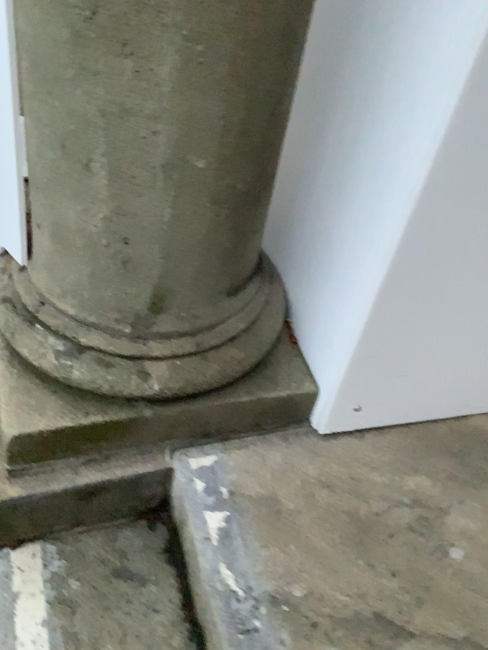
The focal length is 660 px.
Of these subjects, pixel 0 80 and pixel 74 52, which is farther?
pixel 0 80

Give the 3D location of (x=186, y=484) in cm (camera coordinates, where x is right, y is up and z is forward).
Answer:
(-10, -29, 117)

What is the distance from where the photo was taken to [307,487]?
1207 millimetres

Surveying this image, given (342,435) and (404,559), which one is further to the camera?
(342,435)

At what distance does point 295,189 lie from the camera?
1.27 meters

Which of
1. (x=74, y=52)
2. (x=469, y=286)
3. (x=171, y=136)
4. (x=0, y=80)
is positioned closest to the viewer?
(x=74, y=52)

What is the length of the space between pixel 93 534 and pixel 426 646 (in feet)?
2.02

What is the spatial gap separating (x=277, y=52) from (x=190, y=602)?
3.00 feet

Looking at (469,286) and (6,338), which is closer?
(469,286)

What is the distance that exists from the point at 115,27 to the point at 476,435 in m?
1.03

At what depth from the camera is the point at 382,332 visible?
1098 millimetres

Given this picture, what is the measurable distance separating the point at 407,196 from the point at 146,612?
2.72ft

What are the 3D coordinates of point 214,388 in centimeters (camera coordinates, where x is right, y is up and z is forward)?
(-5, -12, 120)

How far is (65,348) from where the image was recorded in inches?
43.5

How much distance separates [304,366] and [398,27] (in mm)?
619

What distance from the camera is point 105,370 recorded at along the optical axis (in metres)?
1.10

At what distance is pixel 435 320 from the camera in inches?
43.6

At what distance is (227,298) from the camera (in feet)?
3.76

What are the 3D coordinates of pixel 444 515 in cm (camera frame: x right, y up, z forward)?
(37, -35, 120)

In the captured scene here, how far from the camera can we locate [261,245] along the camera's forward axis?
1411 millimetres

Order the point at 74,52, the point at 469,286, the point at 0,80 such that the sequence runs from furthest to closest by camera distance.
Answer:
the point at 469,286, the point at 0,80, the point at 74,52

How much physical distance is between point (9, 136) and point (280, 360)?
0.62 meters

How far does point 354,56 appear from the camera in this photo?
3.35 ft
